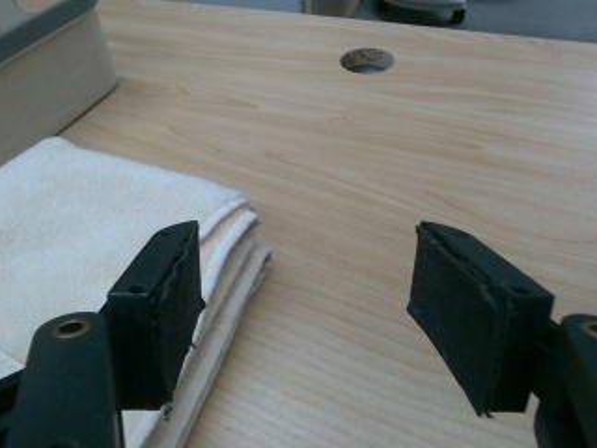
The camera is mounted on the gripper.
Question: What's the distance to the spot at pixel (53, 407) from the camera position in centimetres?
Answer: I'd estimate 4.9cm.

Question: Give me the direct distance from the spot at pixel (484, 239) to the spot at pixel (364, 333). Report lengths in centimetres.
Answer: Around 9.2cm.

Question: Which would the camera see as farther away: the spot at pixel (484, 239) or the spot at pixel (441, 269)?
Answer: My answer is the spot at pixel (484, 239).

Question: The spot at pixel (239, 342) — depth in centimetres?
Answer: Somewhere near 20.1cm.

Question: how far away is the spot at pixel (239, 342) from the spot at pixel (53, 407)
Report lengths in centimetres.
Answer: About 15.6cm.

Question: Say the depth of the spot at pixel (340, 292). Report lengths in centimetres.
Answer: Looks like 21.8cm.

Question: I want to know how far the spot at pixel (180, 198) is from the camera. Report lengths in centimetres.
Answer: 19.6cm from the camera.

